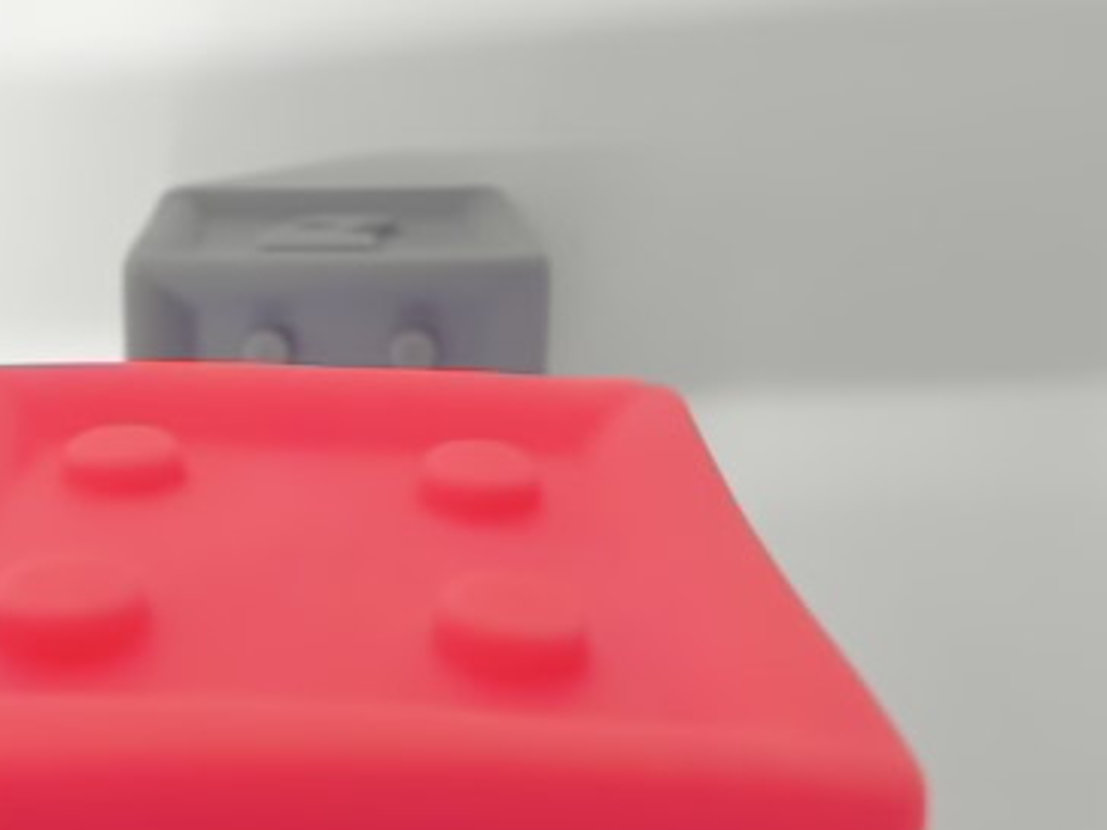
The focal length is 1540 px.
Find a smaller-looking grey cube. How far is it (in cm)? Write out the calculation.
Pixel: (342, 278)
Opposite edges: (123, 275), (548, 280)
Size in the image = √((548 − 123)² + (280 − 275)²) = 425 px
Physical size ≈ 5.4 cm
Distance from the camera = focal length × physical size ÷ size in the image = 1540 × 5.4 ÷ 425 = 19.6 cm
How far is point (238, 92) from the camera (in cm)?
24.1
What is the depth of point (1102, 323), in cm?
25.0
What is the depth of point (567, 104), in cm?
24.1
